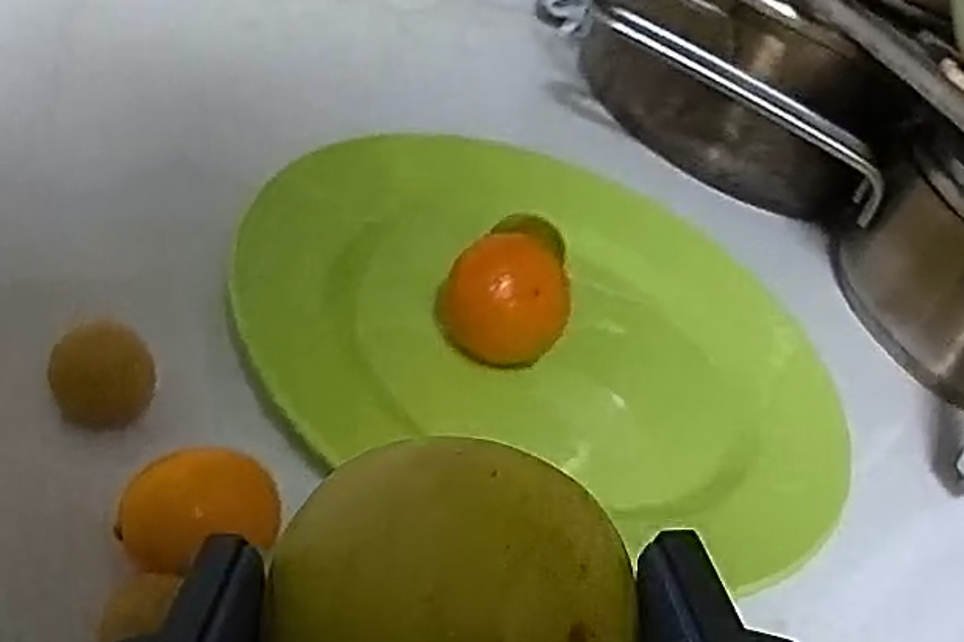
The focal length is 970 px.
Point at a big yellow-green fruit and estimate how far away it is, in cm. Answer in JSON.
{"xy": [450, 597], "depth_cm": 10.1}
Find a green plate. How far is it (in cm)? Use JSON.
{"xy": [685, 400], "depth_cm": 33.3}
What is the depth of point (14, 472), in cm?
22.3
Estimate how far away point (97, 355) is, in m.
0.235
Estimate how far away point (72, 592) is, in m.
0.204
